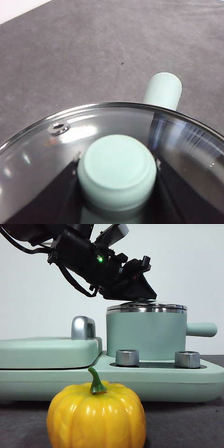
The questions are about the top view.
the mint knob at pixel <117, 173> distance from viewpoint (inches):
3.9
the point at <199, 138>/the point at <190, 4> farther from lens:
point at <190, 4>
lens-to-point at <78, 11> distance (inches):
25.1
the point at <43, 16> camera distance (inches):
24.4
